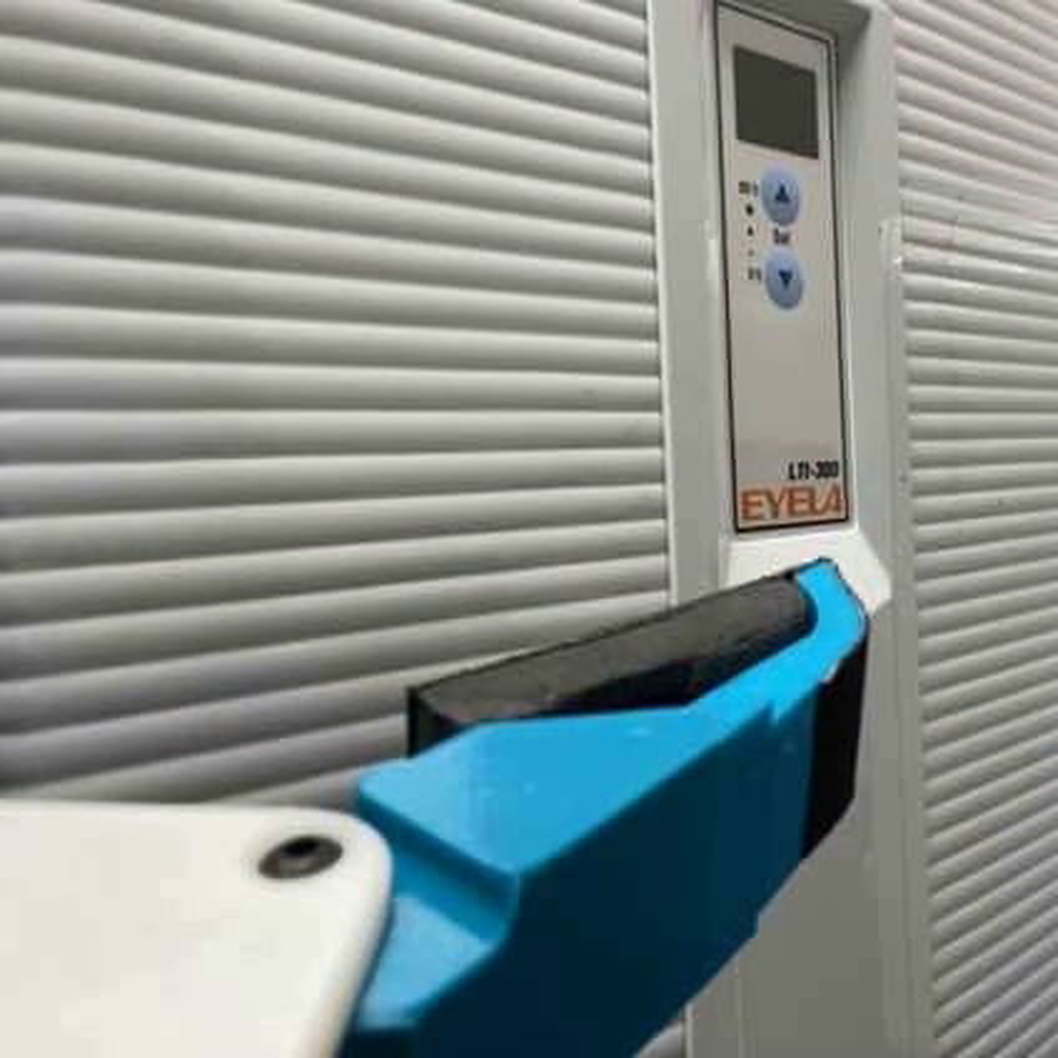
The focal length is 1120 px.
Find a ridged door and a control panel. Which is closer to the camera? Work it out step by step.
Ridged door: pixel (303, 360), depth ~ 17.3 cm
Control panel: pixel (784, 335), depth ~ 24.8 cm
Depths: 17.3 < 24.8
Answer: ridged door
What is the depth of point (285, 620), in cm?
17.2
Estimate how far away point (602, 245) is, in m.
0.211
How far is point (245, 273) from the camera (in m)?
0.167
